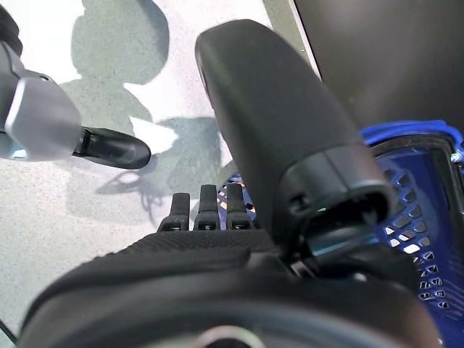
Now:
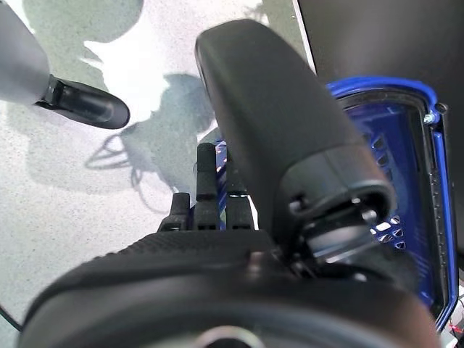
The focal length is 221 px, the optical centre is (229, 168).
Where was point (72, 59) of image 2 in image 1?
[97, 107]
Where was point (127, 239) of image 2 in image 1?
hidden
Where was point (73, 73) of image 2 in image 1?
[98, 120]
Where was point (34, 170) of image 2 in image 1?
[61, 212]
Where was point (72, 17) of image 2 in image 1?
[98, 69]
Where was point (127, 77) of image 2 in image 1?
[148, 120]
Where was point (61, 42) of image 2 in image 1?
[87, 92]
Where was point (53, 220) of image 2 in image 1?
[78, 261]
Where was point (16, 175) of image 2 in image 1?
[44, 218]
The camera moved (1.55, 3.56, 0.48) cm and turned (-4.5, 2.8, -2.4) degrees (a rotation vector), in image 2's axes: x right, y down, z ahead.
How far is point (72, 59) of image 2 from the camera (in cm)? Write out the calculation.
In image 1: (97, 107)
Lens distortion: small
With the camera's turn undone = (97, 107) rotated by (4.5, -2.8, 2.4) degrees = (81, 79)
Shift in y = 79 - 59 = 20 px
Pixels from centre = 79 - 168 = -89 px
Depth = (focal length * move down - pixels from centre * move ahead) / shift = (221 * 3.56 - (-89) * 0.48) / 20 = (786.76 - (-42.72)) / 20 = 829.48 / 20 = 41.5 cm
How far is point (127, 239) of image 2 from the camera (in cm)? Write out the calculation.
In image 1: hidden, so can't triangulate
Depth: about 50.8 cm
